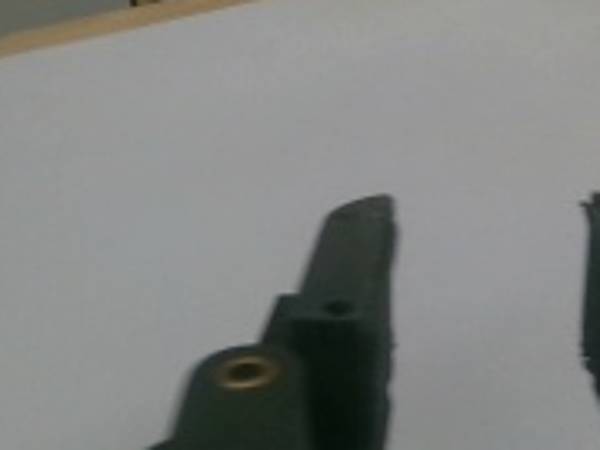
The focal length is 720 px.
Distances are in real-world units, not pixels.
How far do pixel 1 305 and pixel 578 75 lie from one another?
23.8 cm

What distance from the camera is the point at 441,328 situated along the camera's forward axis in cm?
20.2

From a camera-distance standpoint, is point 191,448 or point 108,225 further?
point 108,225

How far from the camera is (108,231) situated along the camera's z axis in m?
0.270

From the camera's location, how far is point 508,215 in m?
0.234

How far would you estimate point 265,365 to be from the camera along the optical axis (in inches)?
2.90

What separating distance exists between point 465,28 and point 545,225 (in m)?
0.161

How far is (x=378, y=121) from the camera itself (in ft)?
0.973

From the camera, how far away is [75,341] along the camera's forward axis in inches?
8.95

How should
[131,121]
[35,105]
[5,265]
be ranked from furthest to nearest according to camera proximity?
[35,105] → [131,121] → [5,265]

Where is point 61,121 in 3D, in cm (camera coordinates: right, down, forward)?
(-10.5, -4.7, 34.4)

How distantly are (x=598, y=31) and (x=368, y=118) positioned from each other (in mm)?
126

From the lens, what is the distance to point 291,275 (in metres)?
0.233

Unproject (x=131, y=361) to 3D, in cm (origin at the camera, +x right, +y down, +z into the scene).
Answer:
(-4.6, 3.9, 21.6)

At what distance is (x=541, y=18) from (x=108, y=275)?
241mm

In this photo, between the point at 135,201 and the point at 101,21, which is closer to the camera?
the point at 135,201

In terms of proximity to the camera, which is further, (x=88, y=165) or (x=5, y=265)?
(x=88, y=165)

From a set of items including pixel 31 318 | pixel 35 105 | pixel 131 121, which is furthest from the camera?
pixel 35 105

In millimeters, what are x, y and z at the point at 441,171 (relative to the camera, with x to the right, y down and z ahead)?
(53, -20, 261)

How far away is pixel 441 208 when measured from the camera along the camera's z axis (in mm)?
244

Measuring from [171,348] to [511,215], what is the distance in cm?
11.5

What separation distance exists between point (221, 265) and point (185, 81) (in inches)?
5.63

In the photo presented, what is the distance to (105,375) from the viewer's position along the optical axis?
0.214 meters
